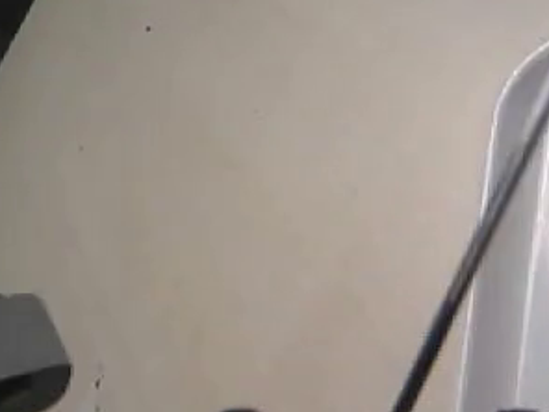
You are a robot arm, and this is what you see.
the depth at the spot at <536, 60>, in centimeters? Somewhere near 31.0 centimeters.
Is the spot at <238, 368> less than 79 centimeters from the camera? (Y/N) Y
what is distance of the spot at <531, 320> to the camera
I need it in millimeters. Roughly 285 millimeters.
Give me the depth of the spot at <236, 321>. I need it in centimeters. 41.8 centimeters from the camera.
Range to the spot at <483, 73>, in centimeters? About 33.9 centimeters.
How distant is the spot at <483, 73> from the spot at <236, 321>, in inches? Estimated: 6.3 inches.
